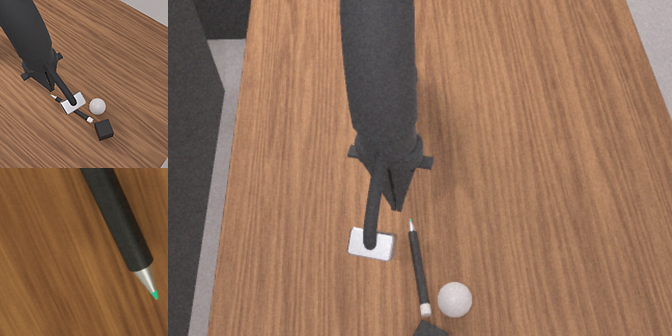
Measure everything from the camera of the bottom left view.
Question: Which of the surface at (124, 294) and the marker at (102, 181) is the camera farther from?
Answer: the surface at (124, 294)

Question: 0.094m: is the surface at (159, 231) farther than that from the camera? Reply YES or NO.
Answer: YES

